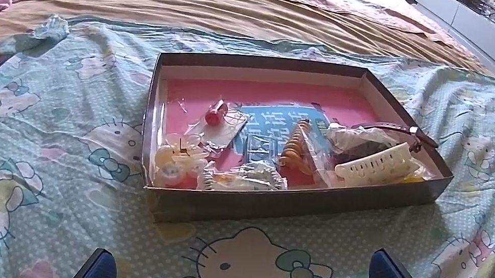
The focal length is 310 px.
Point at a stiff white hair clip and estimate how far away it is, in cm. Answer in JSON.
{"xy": [376, 165], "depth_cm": 26.3}
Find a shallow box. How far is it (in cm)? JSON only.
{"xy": [292, 200], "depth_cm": 24.0}
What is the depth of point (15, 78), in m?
0.356
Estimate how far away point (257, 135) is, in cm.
32.5
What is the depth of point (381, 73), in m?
0.495
